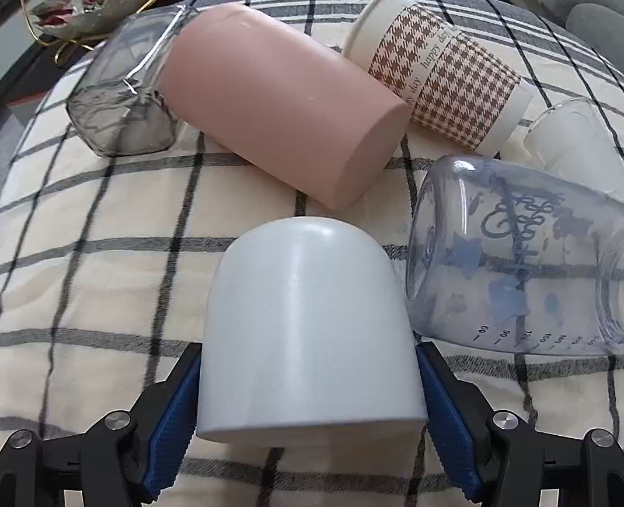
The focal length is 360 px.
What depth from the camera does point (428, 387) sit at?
0.306 feet

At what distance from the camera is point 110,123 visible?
0.566 ft

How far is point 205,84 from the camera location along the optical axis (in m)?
0.146

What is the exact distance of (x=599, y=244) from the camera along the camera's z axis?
92mm

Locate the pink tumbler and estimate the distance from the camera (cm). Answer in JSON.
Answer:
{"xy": [282, 107], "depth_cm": 13.7}

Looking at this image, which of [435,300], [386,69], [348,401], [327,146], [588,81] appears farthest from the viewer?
[588,81]

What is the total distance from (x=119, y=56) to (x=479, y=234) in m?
0.205

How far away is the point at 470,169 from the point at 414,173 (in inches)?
3.23

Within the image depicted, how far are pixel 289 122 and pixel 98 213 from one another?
4.95 inches

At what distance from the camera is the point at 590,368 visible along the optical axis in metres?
0.131

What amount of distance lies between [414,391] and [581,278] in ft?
0.220

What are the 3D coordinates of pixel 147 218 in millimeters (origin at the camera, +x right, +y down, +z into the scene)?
(-88, -19, 178)

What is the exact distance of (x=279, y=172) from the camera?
0.521 feet

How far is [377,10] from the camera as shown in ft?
0.487

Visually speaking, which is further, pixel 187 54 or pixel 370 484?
pixel 187 54

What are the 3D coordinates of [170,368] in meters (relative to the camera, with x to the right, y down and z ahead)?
(-0.062, 0.050, 0.144)

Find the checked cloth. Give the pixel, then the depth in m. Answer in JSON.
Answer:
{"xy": [72, 322], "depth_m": 0.153}

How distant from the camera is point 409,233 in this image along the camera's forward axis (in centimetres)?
16.9

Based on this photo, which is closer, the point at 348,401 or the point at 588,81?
the point at 348,401
